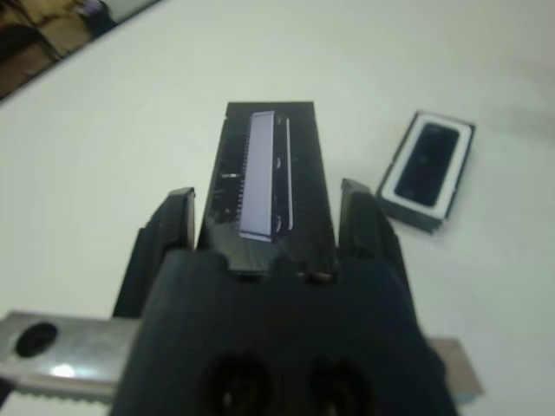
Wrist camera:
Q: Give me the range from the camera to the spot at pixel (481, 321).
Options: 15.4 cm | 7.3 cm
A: 15.4 cm
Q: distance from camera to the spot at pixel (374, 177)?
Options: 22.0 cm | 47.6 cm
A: 22.0 cm
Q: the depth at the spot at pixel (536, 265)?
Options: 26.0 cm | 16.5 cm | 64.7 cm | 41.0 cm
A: 16.5 cm
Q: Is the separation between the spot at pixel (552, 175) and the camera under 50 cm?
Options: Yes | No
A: Yes
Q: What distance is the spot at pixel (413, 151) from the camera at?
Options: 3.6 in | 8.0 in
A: 8.0 in
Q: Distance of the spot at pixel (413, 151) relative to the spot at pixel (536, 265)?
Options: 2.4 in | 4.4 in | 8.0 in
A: 4.4 in
